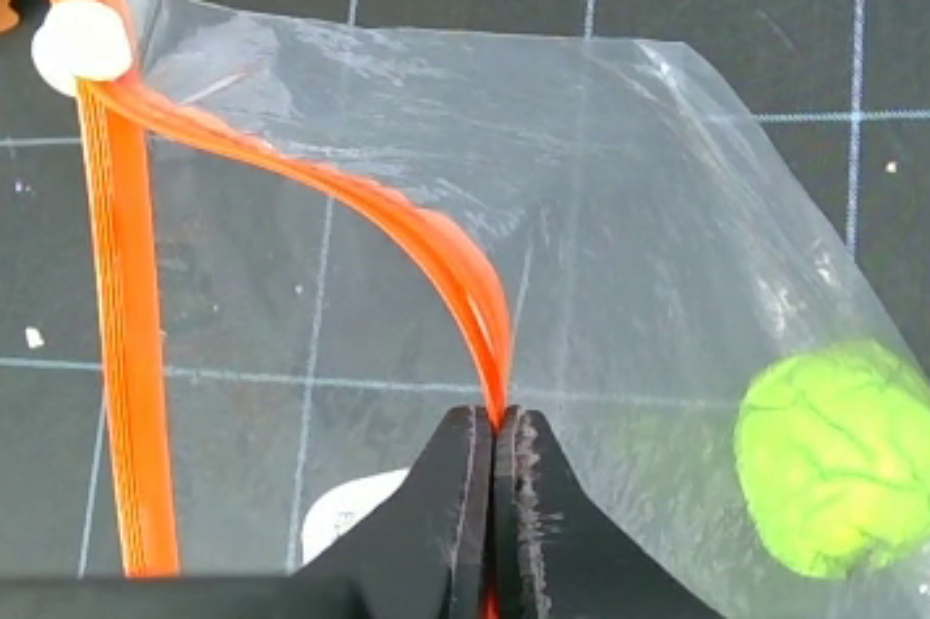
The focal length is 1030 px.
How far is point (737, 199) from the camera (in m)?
0.383
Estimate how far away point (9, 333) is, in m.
0.485
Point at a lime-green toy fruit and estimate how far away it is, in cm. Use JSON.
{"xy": [850, 447], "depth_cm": 29.1}
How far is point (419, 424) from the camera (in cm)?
41.1
